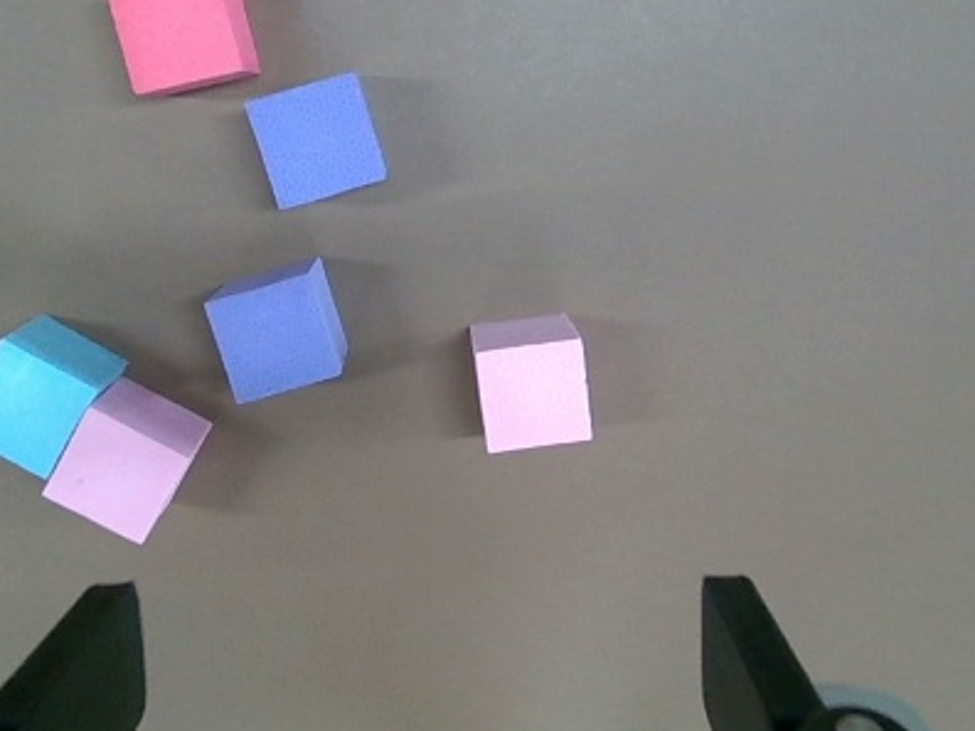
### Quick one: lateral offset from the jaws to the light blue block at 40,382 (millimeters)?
232 mm left, more or less.

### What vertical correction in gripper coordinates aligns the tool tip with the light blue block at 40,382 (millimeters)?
Move 55 mm down.

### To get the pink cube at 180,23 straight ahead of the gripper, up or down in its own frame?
In the tool frame, pointing straight at the pink cube at 180,23 requires the gripper to move up.

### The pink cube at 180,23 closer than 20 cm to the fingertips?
No

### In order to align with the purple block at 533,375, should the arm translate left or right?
From what I can see, right.

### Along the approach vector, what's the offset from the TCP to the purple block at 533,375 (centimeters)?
Around 36.7 cm to go.

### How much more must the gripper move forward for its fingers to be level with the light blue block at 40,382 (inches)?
About 14.1 in, forward only.

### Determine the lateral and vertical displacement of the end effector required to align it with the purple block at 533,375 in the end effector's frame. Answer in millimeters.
Move the gripper 40 mm right and 53 mm down.

